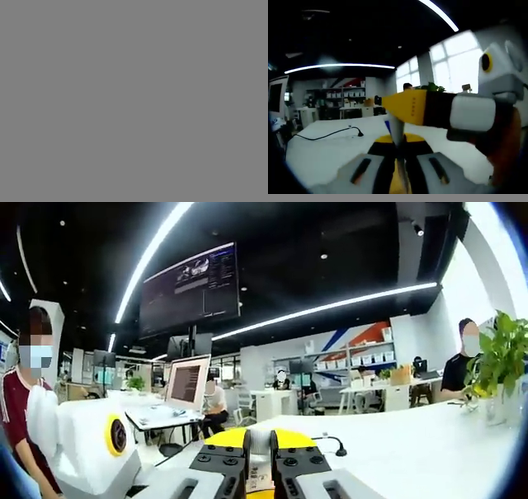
**How far does the toothpaste tube at (395, 131) lie from the point of view of this shot in m?**
0.08 metres

**So how far away from us is point (433, 85) in this picture in m?**
0.79 metres

**Is point (366, 89) nearer the camera than point (421, 122), or is it the reverse?**
point (421, 122)

**So how far away from us is point (459, 80) in this picture in m?**
1.90 metres

**Of the two, point (451, 81) and point (340, 85), which one is farther back?**
point (340, 85)

